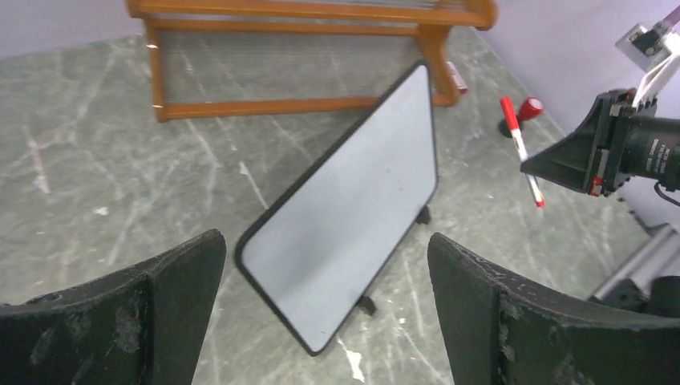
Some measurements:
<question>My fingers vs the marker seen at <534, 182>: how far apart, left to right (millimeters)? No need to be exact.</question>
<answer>249 millimetres right</answer>
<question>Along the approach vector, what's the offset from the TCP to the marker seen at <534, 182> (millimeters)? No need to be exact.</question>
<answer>207 millimetres</answer>
